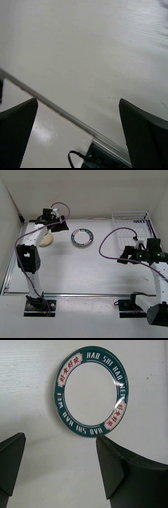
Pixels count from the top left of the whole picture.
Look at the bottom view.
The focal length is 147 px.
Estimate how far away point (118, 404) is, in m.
0.357
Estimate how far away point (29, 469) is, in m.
0.290
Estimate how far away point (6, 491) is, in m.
0.104
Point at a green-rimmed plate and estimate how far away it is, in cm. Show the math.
Pixel: (92, 392)
Edges: (91, 346), (91, 437)
Span in pixels = 437 - 346 = 91 px
Actual span ≈ 18.7 cm
Distance from the camera = focal length · actual span / span in pixels = 147 · 18.7 / 91 = 30.2 cm
